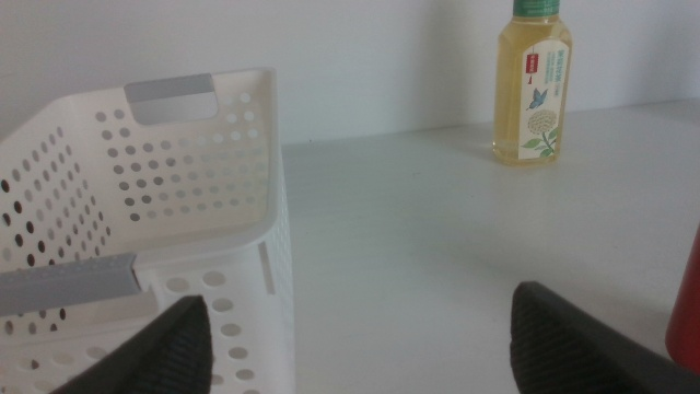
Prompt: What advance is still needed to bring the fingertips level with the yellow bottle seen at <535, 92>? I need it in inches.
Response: Estimated 14.2 in.

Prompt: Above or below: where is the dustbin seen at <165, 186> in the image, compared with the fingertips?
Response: In the image, the dustbin seen at <165, 186> is above the fingertips.

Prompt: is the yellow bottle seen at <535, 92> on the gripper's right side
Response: Yes

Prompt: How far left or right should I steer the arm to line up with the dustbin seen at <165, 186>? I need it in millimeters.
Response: Looks like 172 mm left.

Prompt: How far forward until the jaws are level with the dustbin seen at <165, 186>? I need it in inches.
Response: 13.0 in or so.

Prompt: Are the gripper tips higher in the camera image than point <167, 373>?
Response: Yes.

